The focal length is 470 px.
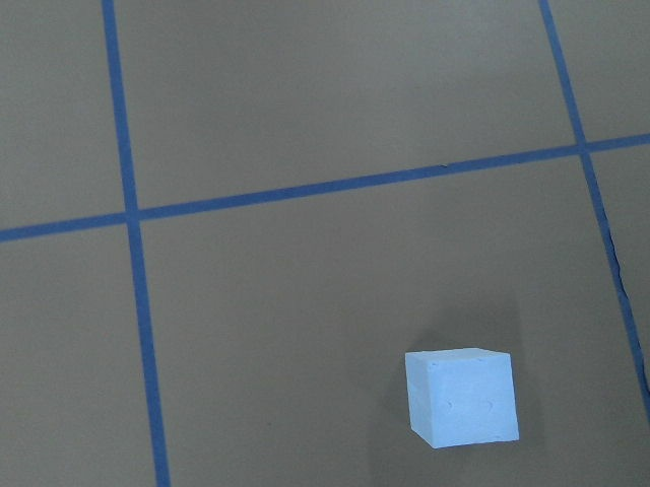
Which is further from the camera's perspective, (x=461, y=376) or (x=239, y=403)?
(x=239, y=403)

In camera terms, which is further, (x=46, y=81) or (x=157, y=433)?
(x=46, y=81)

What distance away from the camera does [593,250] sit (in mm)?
422

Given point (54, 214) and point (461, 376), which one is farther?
point (54, 214)

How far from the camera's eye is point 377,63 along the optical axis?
0.436 metres

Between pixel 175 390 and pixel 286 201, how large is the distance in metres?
0.179

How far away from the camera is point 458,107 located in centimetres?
43.5

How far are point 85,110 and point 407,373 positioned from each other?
35.2 cm

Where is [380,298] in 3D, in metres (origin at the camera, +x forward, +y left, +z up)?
(0.402, -0.047, -0.045)

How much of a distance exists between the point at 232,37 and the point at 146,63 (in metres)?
0.079

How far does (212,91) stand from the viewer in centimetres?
41.7

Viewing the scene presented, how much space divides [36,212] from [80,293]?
0.256 feet

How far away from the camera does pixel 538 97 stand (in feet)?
1.447

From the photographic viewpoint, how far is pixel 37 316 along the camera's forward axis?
37.5 centimetres

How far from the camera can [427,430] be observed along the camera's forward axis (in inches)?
13.17

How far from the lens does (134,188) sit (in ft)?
1.303

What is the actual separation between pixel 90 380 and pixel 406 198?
0.986ft

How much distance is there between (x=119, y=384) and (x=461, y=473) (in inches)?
11.24

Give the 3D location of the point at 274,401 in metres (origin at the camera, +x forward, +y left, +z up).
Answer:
(0.381, 0.041, -0.126)

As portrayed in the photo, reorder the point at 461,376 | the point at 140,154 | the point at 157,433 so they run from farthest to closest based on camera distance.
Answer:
the point at 140,154 → the point at 157,433 → the point at 461,376

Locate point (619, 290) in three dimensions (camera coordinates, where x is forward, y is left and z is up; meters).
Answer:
(0.418, -0.261, -0.040)

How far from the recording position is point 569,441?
15.54 inches

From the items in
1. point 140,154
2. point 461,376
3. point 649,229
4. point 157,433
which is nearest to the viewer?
point 461,376
